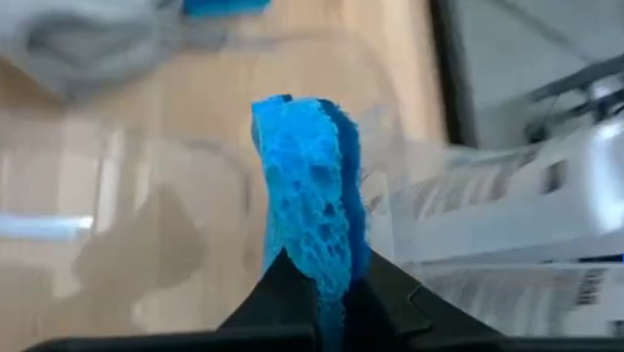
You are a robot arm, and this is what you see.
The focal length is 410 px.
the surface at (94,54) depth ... 17.5 cm.
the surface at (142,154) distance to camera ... 20.2 cm.
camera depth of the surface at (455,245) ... 18.8 cm.
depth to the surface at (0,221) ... 16.0 cm.
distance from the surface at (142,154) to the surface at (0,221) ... 6.7 cm.
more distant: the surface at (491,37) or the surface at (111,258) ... The surface at (491,37).
